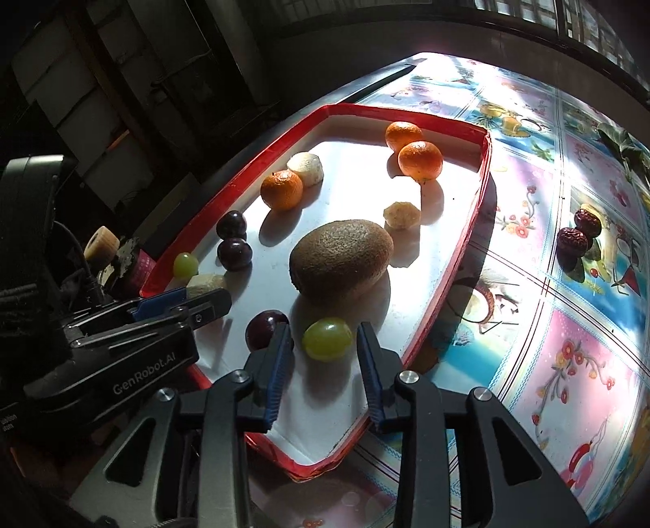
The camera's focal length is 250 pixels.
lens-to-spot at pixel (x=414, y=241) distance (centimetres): 16.2
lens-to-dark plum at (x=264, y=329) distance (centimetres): 13.1
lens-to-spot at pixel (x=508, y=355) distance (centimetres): 10.7
